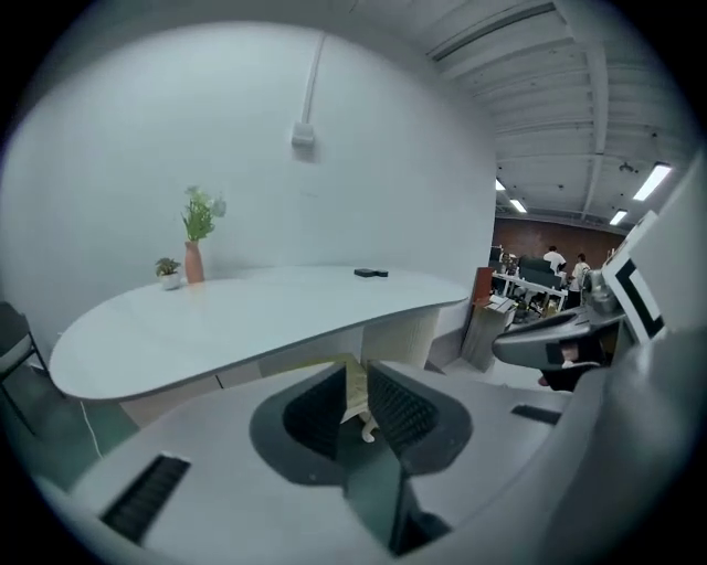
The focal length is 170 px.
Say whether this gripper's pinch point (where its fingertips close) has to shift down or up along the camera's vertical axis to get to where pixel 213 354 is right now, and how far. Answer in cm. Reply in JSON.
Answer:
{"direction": "down", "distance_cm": 3.3}

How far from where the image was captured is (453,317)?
53.78 inches

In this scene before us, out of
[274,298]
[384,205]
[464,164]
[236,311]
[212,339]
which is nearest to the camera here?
[212,339]

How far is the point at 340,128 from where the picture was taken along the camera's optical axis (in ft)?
1.958

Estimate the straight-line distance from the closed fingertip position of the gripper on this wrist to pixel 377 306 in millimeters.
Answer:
217

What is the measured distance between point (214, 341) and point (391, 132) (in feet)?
3.575

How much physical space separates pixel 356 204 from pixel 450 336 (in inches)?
54.64

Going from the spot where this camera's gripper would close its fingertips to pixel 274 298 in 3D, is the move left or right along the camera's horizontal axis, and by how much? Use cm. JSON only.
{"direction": "left", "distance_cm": 18.0}

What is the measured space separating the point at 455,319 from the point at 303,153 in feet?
5.428

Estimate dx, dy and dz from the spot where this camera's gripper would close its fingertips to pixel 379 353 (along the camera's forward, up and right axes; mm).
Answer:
(453, -201, 78)

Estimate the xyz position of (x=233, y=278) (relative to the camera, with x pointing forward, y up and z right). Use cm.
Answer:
(45.7, 1.1, -38.2)

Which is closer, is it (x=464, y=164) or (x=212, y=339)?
(x=212, y=339)

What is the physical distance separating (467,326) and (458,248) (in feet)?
2.816

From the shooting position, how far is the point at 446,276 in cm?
116.6

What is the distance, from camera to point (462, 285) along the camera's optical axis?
50.01 inches

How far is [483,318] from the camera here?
1413 mm

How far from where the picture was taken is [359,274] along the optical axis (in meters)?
0.604

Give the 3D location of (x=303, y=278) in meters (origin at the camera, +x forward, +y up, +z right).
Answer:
(0.503, 0.011, -0.161)

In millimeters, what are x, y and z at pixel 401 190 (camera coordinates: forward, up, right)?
(820, 499, 250)

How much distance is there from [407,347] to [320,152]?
2.732 ft

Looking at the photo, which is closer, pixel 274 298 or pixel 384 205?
pixel 274 298

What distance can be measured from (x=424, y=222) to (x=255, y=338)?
103.2 cm

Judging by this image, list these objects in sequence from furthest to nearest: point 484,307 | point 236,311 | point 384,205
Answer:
point 484,307
point 384,205
point 236,311

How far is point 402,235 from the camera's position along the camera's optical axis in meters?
0.893

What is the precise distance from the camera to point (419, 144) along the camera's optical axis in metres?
0.793

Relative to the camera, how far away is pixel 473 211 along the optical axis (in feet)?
3.604

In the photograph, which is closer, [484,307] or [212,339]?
[212,339]
